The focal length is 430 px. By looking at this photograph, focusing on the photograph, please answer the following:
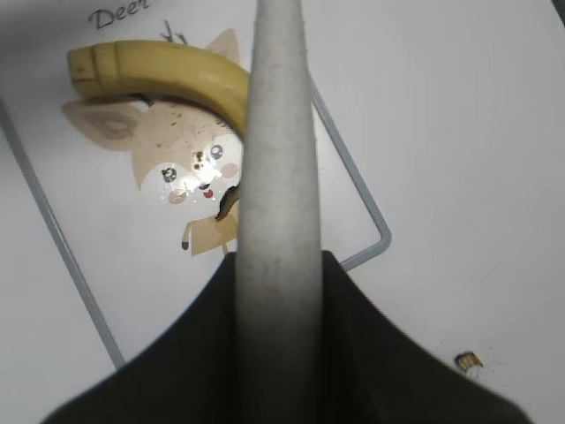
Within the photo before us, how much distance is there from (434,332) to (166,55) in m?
0.287

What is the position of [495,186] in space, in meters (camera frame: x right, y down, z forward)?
(0.167, -0.007, 0.344)

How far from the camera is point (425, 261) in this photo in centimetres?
34.0

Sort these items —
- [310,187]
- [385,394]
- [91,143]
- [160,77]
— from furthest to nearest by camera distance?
[91,143] → [160,77] → [310,187] → [385,394]

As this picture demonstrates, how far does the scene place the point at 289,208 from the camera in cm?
9.3

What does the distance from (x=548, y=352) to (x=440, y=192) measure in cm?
15.1

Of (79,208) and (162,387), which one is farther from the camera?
(79,208)

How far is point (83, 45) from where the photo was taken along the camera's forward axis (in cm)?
33.4

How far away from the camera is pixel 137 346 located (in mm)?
324

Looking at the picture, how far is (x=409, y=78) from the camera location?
1.129ft

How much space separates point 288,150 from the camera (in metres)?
0.096

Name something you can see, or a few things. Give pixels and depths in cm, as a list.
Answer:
- handle [278,193]: 9.3 cm

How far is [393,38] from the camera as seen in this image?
344mm

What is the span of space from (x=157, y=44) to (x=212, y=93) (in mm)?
52

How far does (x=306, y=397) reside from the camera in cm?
9.0

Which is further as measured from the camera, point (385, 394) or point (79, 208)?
point (79, 208)

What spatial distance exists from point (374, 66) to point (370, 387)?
0.317 metres

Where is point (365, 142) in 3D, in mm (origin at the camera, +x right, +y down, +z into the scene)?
(63, -41, 341)
